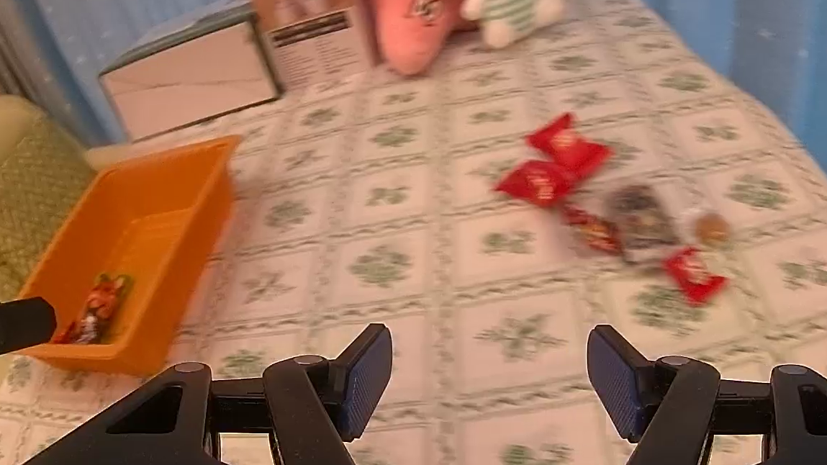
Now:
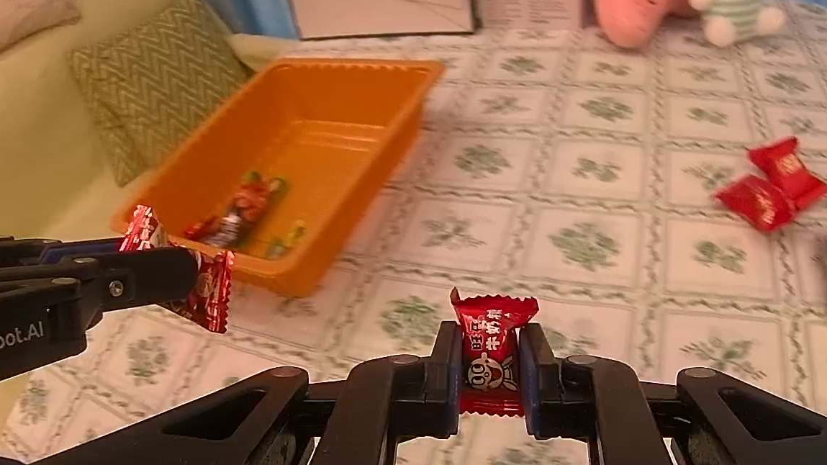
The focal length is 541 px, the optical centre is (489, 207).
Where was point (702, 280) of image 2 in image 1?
[492, 269]
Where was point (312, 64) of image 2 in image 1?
[134, 164]
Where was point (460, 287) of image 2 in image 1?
[278, 331]
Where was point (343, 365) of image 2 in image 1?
hidden
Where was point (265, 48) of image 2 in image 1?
[112, 157]
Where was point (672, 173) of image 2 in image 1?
[458, 179]
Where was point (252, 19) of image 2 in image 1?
[102, 131]
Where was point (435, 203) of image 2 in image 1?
[251, 263]
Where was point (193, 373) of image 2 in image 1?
hidden
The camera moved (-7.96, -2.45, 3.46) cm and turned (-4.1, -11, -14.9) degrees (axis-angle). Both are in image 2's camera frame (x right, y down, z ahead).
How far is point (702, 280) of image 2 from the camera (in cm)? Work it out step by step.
In image 1: (492, 269)
Lens distortion: too large to triangulate
Depth by eye ≈ 35.0 cm
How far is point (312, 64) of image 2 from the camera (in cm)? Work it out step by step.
In image 1: (134, 164)
Lens distortion: too large to triangulate
Depth by eye ≈ 52.9 cm
